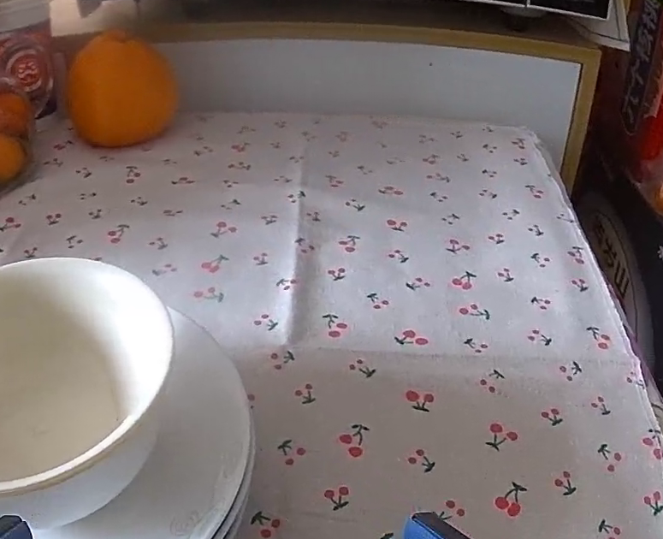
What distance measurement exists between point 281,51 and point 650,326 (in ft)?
1.570

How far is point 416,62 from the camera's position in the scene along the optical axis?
22.05 inches

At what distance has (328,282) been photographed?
374 mm

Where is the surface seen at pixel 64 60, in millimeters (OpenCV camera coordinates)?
(-239, -204, 540)

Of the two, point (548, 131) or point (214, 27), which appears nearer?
point (214, 27)

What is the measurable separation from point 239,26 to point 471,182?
0.244 metres

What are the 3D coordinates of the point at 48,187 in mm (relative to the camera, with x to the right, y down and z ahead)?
(-209, -67, 446)

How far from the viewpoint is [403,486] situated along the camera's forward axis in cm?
26.3

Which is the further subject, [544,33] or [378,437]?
[544,33]

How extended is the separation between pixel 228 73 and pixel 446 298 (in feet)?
1.040

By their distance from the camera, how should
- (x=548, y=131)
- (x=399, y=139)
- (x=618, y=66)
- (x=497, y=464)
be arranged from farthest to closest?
(x=618, y=66)
(x=548, y=131)
(x=399, y=139)
(x=497, y=464)

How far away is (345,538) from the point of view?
0.787ft

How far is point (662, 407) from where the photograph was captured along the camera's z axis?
311mm

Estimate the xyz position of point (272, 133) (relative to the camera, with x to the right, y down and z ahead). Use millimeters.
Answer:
(-47, -114, 529)

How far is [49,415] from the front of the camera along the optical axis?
0.753ft

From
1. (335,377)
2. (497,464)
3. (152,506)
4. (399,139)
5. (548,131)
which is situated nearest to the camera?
(152,506)

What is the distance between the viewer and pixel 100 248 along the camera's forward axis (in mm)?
392

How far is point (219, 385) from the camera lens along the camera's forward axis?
0.792ft

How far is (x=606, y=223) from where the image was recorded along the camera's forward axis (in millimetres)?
772

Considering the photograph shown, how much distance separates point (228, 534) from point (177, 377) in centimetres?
7.1

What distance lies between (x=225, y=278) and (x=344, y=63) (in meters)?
0.281

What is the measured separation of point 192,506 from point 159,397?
0.140 feet

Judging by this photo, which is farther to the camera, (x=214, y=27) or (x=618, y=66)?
(x=618, y=66)
